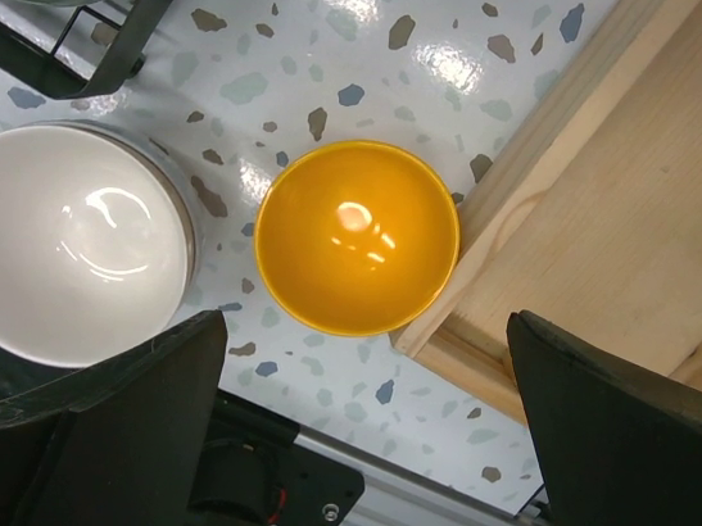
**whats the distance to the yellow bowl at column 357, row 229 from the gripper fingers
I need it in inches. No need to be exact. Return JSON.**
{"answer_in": 6}

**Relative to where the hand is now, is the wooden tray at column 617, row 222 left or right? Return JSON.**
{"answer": "right"}

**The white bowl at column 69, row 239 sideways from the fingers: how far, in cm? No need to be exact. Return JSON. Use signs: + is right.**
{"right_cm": -19}

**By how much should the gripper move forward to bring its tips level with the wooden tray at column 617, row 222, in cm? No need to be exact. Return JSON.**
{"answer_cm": 15}

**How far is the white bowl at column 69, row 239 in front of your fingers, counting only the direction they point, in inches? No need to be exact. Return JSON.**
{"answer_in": 5}

